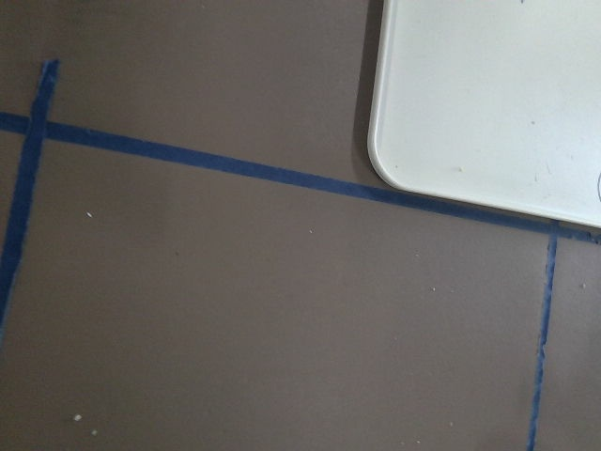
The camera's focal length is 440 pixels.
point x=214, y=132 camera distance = 27.3 cm.
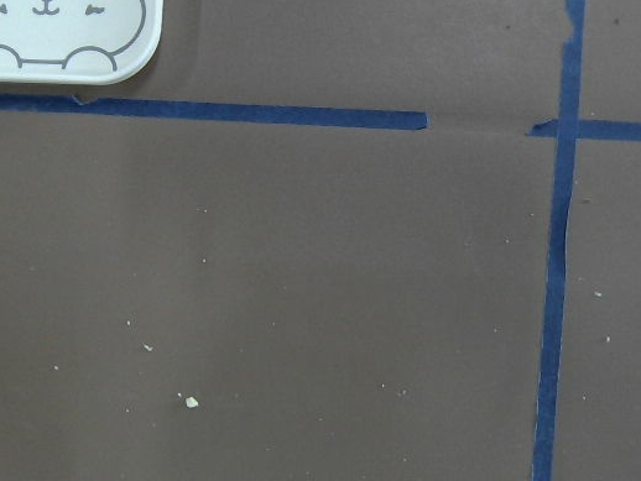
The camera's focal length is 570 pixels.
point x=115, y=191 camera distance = 32.2 cm.
